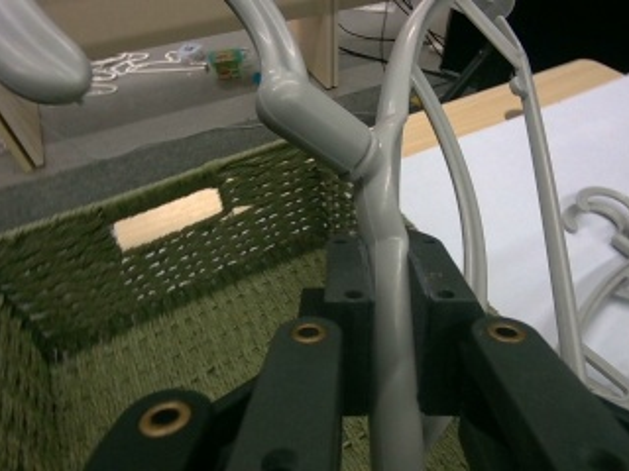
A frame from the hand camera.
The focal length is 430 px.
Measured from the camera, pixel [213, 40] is 220.3 centimeters away.
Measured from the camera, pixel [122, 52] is 148.6 centimeters away.
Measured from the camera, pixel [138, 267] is 34.4 centimeters away.
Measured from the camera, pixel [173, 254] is 35.3 centimeters away.
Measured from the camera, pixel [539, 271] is 38.9 centimeters away.
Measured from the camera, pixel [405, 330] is 8.3 centimeters away.
